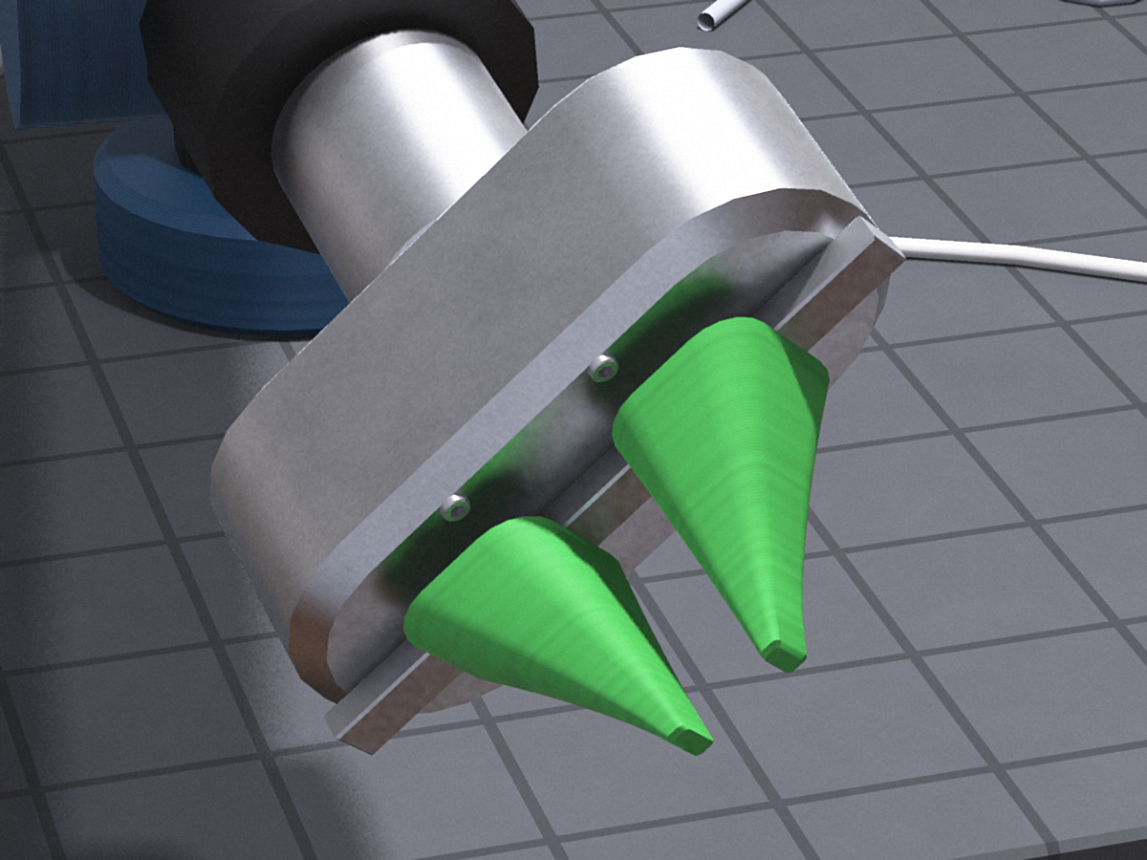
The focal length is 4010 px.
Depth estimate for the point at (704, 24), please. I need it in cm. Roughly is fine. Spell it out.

One hundred thirty-one centimetres

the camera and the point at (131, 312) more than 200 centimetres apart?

No

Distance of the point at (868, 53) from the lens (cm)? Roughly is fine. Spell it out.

One hundred twenty-nine centimetres

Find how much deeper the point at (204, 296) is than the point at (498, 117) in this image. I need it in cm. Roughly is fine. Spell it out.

Forty centimetres

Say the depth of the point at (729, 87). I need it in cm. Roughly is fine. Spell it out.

Sixty-six centimetres

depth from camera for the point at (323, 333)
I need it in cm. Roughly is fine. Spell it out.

Sixty-eight centimetres

